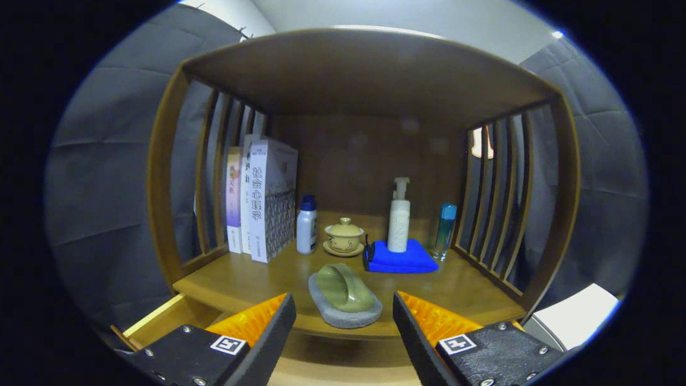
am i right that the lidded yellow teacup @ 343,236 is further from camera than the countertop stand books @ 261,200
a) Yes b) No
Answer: a
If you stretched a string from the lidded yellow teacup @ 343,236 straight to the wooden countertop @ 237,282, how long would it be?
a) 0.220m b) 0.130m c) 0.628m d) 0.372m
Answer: a
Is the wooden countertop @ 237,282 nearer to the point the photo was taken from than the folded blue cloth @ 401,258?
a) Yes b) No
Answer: a
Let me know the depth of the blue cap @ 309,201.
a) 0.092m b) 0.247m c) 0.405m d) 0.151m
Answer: c
